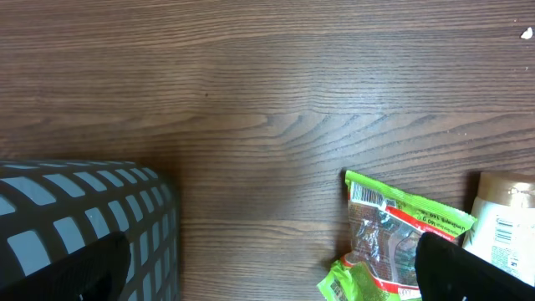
How far must the jaws travel forward to reach the level of the gold cap seen at (506, 188)?
(a) 72 millimeters
(b) 149 millimeters
(c) 103 millimeters
(d) 50 millimeters
Answer: (b) 149 millimeters
the depth at the green packet seen at (393, 214)?
(a) 187 millimeters
(b) 273 millimeters
Answer: (b) 273 millimeters
Does reaching the green packet seen at (393, 214) mean moving the hand left or right?
(a) right
(b) left
Answer: (a) right
sideways move needed to align with the gold cap seen at (506, 188)?
(a) right: 232 millimeters
(b) left: 232 millimeters
Answer: (a) right: 232 millimeters
